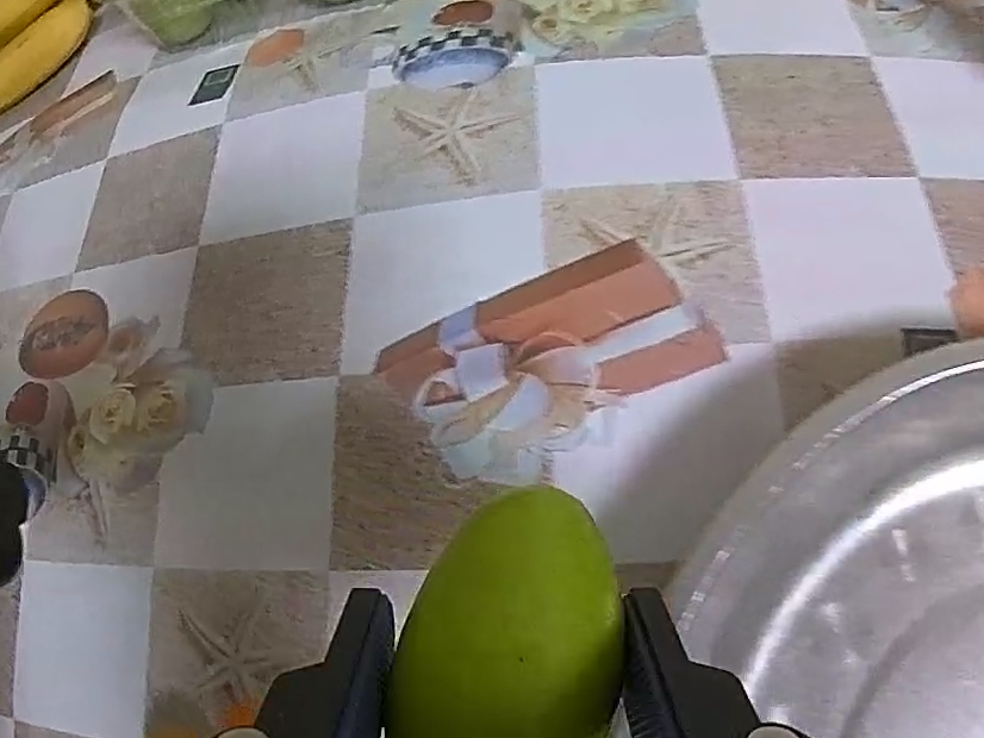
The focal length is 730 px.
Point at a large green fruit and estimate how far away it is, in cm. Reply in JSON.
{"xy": [503, 681], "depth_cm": 10.3}
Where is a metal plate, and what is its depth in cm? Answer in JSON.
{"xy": [933, 583], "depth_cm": 17.3}
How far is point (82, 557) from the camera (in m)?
0.23
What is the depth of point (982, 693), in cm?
16.0
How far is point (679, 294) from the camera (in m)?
0.22
